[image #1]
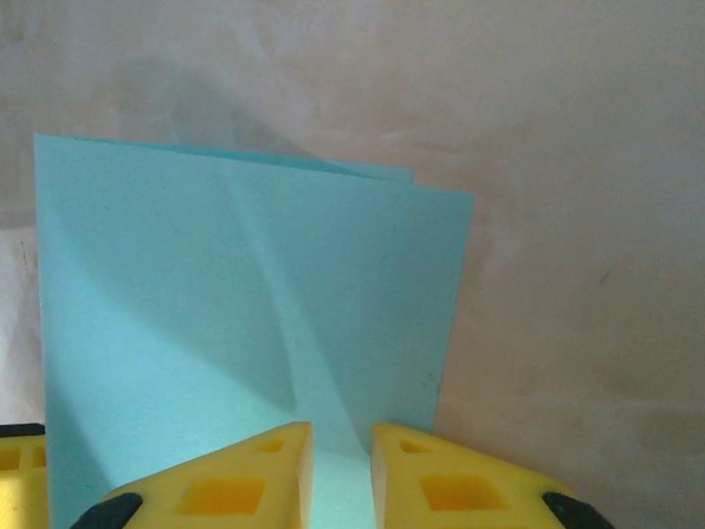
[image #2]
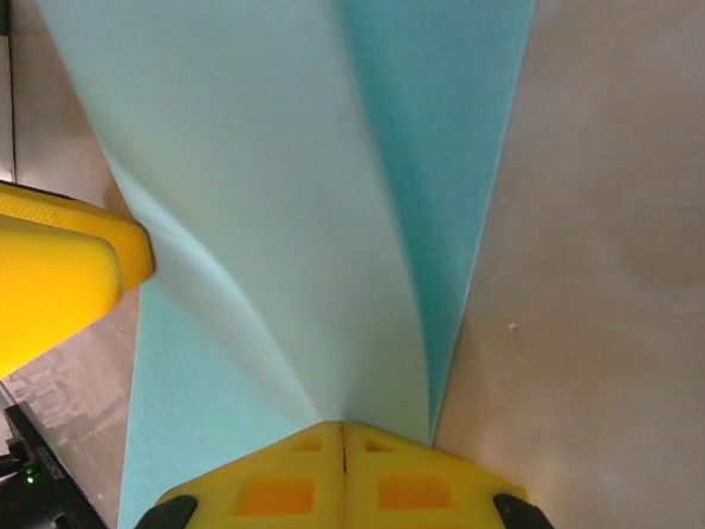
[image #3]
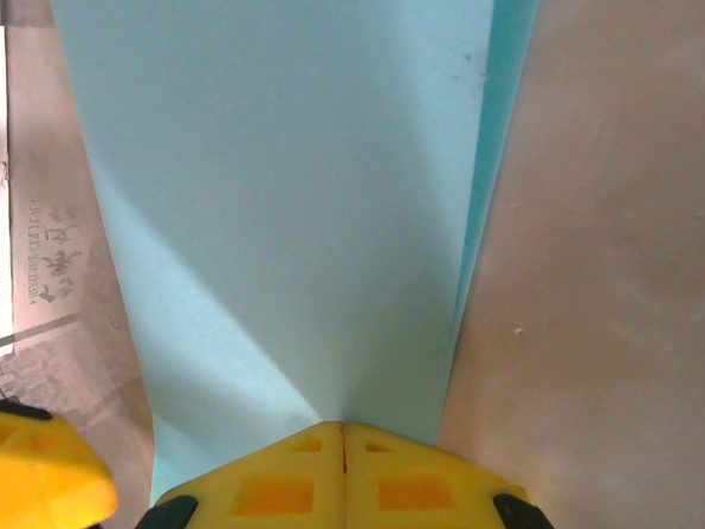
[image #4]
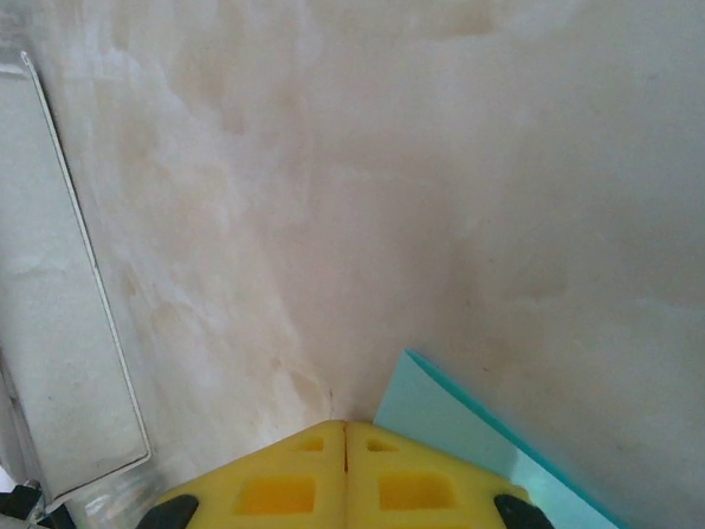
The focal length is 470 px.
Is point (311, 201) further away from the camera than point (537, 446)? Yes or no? Yes
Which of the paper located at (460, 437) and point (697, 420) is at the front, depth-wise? point (697, 420)
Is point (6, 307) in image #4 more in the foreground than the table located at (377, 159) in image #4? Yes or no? No
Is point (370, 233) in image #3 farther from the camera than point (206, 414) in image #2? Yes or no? No
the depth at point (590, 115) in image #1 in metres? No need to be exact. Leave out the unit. 0.06
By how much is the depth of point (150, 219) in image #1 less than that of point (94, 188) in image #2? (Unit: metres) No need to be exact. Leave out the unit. 0.04
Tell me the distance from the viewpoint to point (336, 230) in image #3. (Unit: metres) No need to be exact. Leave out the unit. 0.07
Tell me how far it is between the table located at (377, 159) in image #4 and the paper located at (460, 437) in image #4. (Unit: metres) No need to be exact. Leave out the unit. 0.05
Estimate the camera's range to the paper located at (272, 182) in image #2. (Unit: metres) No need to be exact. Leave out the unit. 0.08
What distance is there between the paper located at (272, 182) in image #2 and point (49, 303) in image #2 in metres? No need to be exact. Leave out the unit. 0.05
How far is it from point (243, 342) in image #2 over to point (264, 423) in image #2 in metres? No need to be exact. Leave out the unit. 0.02
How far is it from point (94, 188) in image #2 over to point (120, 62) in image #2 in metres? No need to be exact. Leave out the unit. 0.05
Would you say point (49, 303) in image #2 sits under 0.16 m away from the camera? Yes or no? Yes
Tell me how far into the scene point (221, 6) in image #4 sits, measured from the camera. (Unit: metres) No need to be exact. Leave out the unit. 0.10
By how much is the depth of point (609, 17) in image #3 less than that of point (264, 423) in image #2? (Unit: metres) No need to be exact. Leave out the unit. 0.06
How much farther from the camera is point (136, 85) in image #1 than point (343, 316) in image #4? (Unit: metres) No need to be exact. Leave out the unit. 0.03
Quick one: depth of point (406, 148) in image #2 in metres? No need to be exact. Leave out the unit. 0.06
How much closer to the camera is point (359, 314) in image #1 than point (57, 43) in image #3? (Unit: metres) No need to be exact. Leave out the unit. 0.04
